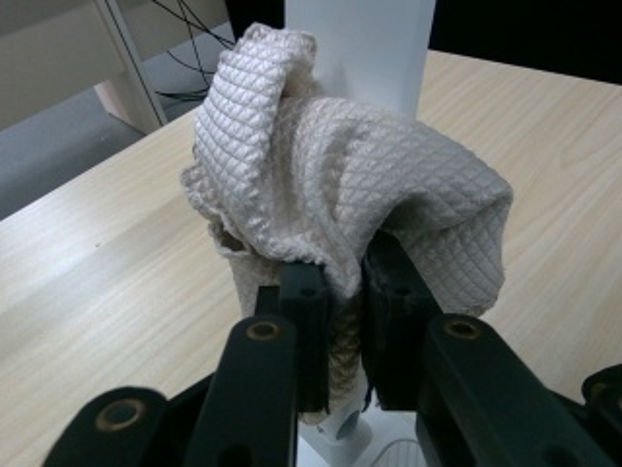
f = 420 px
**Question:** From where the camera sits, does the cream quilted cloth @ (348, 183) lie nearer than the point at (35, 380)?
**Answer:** Yes.

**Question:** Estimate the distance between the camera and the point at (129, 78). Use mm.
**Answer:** 1532 mm.

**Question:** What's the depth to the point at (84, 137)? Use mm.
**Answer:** 1892 mm.

